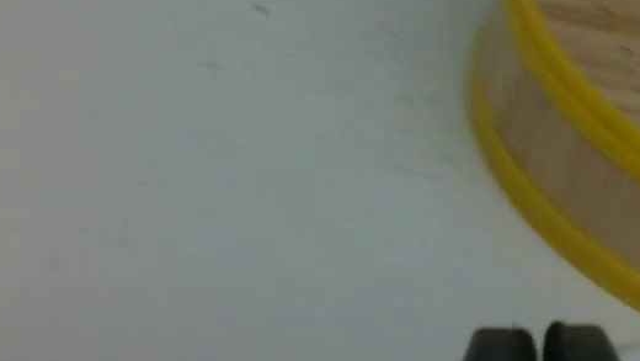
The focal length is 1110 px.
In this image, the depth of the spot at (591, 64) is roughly 47.1 centimetres.
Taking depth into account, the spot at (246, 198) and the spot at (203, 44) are 8.4 centimetres apart.
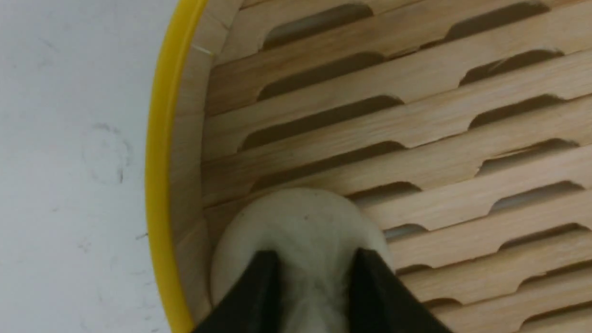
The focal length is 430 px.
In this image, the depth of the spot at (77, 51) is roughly 16.4 centimetres.
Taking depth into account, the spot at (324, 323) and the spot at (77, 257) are 11.8 centimetres apart.
